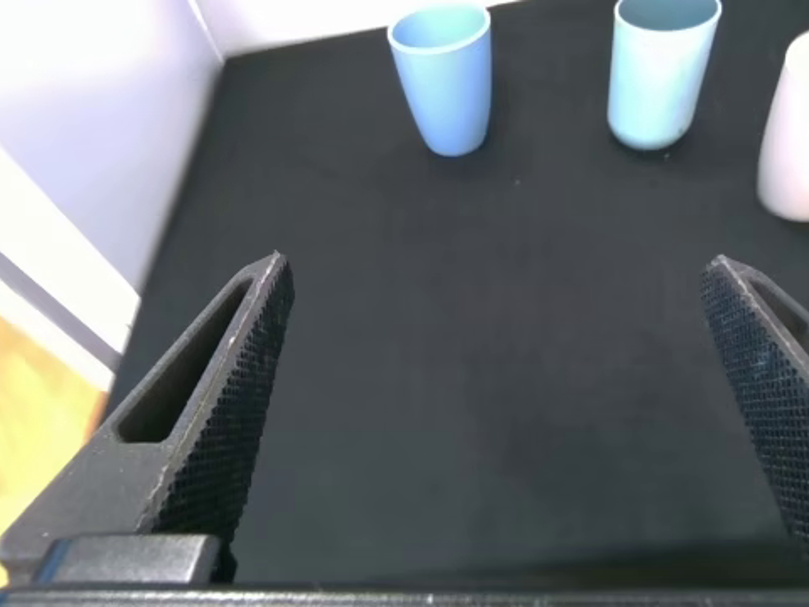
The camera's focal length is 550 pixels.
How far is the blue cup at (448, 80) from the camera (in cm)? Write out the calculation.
True span ≈ 7.1 cm
Endpoints: (400, 80), (491, 80)
Apparent span = 491 - 400 = 91 px
Distance = focal length * true span / apparent span = 550 * 7.1 / 91 = 42.9 cm
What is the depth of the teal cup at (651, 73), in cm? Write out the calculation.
True span ≈ 6.5 cm
Endpoints: (611, 70), (704, 77)
Apparent span = sqrt((704 - 611)^2 + (77 - 70)^2) = 93 px
Distance = focal length * true span / apparent span = 550 * 6.5 / 93 = 38.4 cm
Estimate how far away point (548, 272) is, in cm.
37.7
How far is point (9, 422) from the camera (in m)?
1.224
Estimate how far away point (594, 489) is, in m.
0.282
